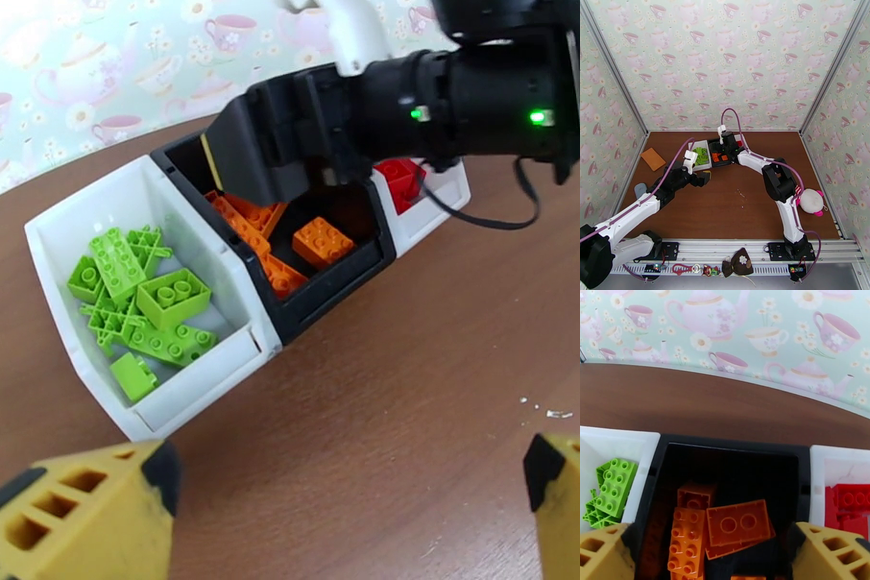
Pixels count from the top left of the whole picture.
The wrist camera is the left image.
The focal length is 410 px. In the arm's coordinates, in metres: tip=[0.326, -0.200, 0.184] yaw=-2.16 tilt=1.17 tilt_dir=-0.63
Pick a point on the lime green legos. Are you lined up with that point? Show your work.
Lime green legos: pixel (142, 305)
Where the gripper would land if lowered vertically: (316, 520)
Error right in the image ~ -0.129 m
Error up in the image ~ 0.129 m
Image right, in the arm's axes = (cos(yaw), sin(yaw)) = (cos(-2.16), sin(-2.16)) = (-0.556, -0.831)
Image up, in the arm's axes = (-sin(yaw), cos(yaw)) = (0.831, -0.556)
Move = error right * image right + error up * image up = -0.129 * (-0.556, -0.831) + 0.129 * (0.831, -0.556) = (0.179, 0.035) m
Target = tip + move = (0.326, -0.200) + (0.179, 0.035) = (0.505, -0.165) m
Length of the move = sqrt(0.179**2 + 0.035**2) = 0.182 m
Lined up (within 0.02 m)? 0.182 >= 0.02, so no
